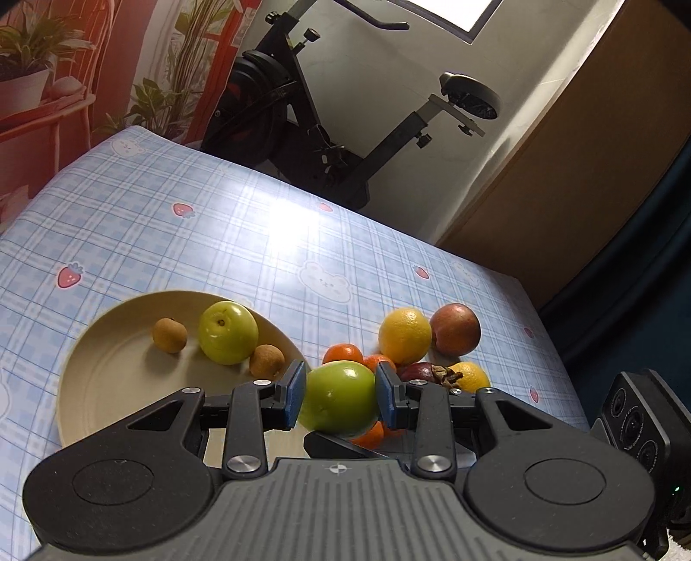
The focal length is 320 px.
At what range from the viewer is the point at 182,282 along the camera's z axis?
274 millimetres

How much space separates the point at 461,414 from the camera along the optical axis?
0.09 metres

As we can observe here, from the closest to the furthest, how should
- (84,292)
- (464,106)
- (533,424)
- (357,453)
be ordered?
(533,424) → (357,453) → (84,292) → (464,106)

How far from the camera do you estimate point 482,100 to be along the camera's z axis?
2.300 feet

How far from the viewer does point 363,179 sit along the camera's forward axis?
40.79 inches

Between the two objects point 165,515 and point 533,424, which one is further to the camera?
point 533,424

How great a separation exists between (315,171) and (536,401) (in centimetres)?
94.0

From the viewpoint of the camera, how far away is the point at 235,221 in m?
0.37

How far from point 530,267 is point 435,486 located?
0.78 m

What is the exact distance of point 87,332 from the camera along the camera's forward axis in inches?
6.77

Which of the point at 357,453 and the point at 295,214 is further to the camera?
the point at 295,214

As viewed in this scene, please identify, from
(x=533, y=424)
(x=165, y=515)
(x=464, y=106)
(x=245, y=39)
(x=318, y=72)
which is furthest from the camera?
(x=318, y=72)

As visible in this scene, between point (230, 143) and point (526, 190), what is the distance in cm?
100.7

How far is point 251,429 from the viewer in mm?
74

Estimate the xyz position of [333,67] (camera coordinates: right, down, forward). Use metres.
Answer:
(-0.018, -0.922, 1.093)

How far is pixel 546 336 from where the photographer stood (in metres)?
0.58

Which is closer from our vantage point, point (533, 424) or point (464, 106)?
point (533, 424)

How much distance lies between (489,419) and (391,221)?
138.3 cm

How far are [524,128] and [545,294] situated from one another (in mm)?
427

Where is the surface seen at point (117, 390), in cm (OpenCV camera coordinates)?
(-15.5, 7.0, 18.1)

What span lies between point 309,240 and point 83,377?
1.012ft

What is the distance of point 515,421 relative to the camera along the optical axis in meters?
0.08

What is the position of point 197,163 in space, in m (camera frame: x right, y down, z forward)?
(-0.204, -0.186, 0.411)
